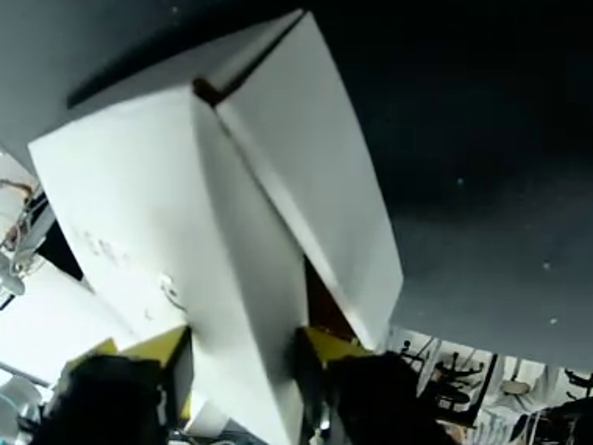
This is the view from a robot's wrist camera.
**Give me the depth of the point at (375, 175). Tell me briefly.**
Close to 103 millimeters.

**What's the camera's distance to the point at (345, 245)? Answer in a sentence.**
It's 96 millimeters away.

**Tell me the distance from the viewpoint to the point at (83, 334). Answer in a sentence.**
The camera is 2836 millimeters from the point at (83, 334).

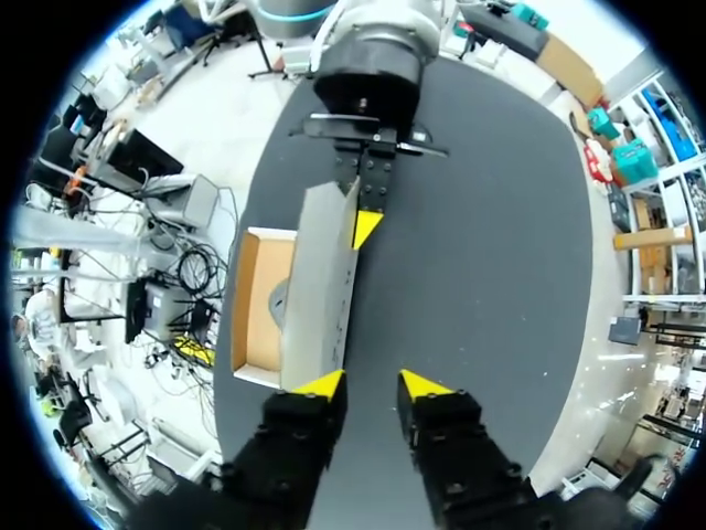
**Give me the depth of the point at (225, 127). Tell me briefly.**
Close to 1074 millimeters.

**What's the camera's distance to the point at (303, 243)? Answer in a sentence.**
It's 111 millimeters away.

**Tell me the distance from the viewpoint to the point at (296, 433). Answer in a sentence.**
The camera is 64 millimeters from the point at (296, 433).

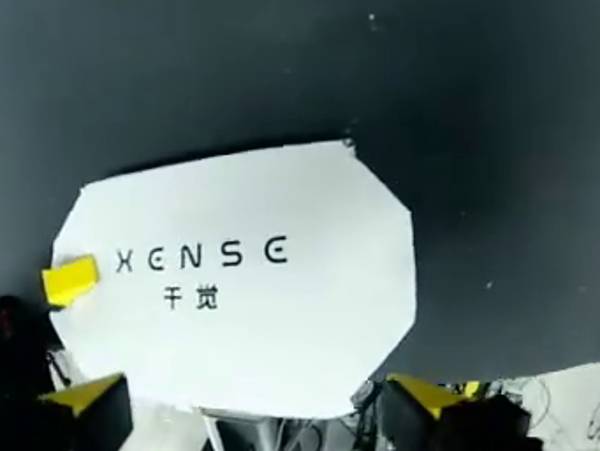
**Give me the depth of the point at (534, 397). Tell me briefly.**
Close to 1174 millimeters.

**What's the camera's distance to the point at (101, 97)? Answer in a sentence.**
It's 260 millimeters away.

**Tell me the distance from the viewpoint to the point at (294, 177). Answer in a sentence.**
The camera is 214 millimeters from the point at (294, 177).

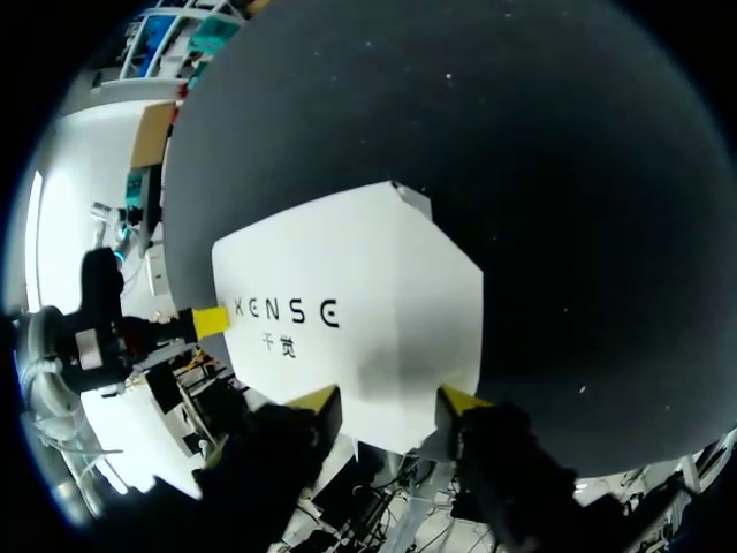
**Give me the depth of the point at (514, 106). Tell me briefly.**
Close to 88 millimeters.

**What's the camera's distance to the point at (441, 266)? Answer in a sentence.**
It's 101 millimeters away.

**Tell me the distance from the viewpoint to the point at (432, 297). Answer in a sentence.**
The camera is 104 millimeters from the point at (432, 297).

